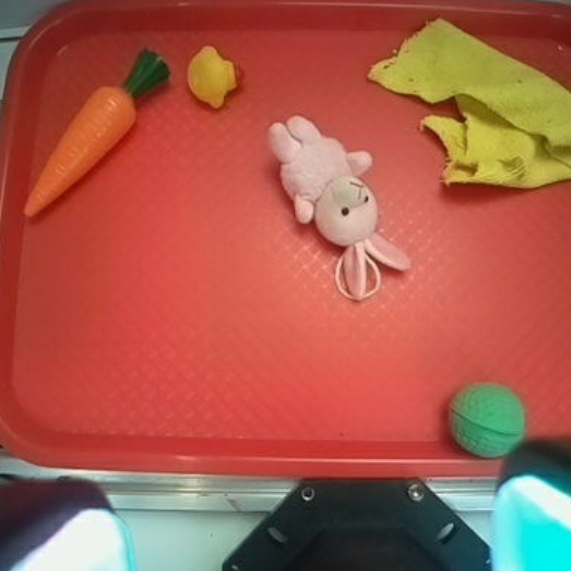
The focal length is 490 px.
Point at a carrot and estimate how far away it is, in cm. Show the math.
Position in the image: (85, 145)
Edges: (24, 212), (158, 56)
Span in the image = √((158 - 24)² + (212 - 56)²) = 206 px
Real span ≈ 12.8 cm
Depth = focal length · real span / span in the image = 490 · 12.8 / 206 = 30.4 cm
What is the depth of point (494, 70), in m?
0.312
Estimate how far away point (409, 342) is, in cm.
29.6
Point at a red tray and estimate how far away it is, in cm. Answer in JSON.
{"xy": [309, 397], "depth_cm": 29.2}
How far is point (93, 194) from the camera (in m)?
0.305
